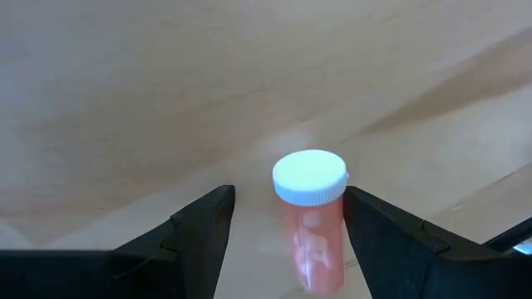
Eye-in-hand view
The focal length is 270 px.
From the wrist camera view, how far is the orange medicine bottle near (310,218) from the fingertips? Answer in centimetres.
1.1 centimetres
